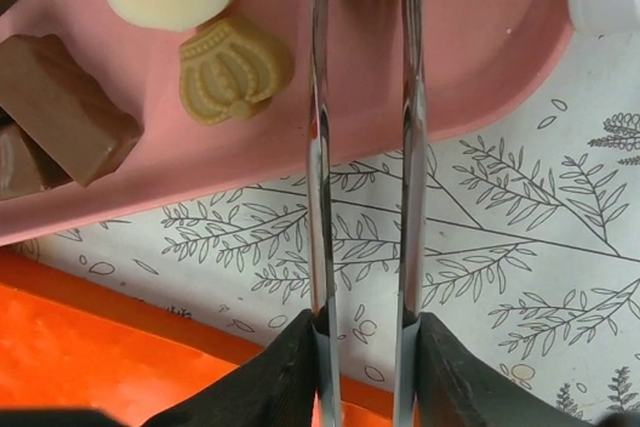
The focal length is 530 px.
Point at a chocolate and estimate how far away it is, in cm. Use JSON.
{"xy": [50, 95], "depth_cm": 12.4}
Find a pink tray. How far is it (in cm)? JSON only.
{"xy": [496, 16], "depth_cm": 12.8}
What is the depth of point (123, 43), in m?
0.13
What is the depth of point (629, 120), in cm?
14.1
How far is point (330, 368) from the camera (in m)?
0.13
